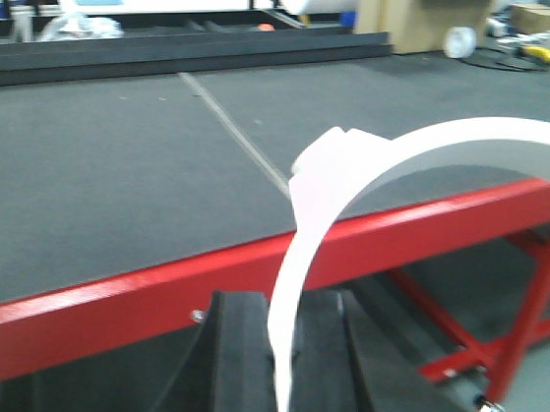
true distance the surface at (384, 351) to the pipe wall at pixel (439, 138): 0.072 meters
the pipe wall at pixel (439, 138) depth value: 0.139 meters
the surface at (135, 227) depth (from camera): 0.750 meters
